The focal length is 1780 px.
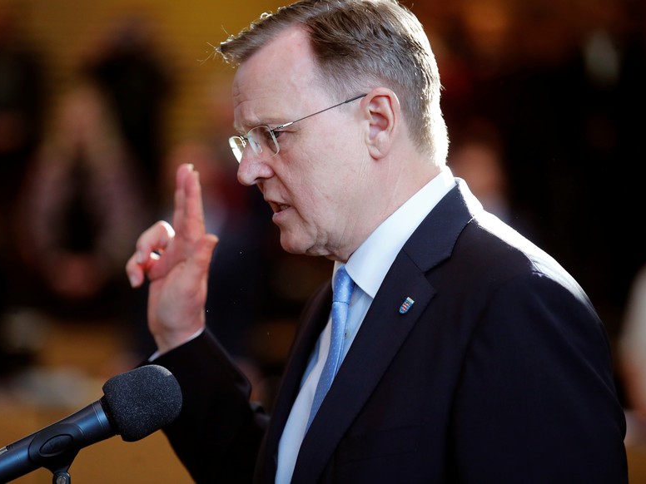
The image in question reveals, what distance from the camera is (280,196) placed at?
3488mm

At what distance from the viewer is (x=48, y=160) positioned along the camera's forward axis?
10.2m

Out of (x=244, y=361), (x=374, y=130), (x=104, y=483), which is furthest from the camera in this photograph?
(x=244, y=361)

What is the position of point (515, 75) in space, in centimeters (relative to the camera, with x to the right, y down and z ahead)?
(64, -55, 592)

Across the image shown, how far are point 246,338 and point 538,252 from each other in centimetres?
415

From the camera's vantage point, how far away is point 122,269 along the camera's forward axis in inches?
399

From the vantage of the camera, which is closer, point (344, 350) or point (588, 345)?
point (588, 345)

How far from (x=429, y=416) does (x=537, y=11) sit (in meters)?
5.05

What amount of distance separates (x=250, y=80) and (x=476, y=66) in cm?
239

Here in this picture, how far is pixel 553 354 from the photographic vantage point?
2.73 metres

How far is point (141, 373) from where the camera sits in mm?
2864

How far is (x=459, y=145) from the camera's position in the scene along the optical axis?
5.52 m

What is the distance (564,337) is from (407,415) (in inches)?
11.9

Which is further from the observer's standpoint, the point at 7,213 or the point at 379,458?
the point at 7,213

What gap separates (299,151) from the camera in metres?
3.35

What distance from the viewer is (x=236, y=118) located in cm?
354

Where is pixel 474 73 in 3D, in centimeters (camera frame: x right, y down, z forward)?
(48, -53, 563)

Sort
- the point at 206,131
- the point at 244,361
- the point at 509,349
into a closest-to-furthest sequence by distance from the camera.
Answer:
the point at 509,349 < the point at 244,361 < the point at 206,131

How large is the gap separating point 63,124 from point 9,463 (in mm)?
7709

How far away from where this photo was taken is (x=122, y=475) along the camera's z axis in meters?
5.87

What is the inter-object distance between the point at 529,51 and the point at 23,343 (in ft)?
11.6

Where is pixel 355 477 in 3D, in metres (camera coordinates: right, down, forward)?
(0.05, 0.38, 2.90)

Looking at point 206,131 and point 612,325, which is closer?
point 612,325
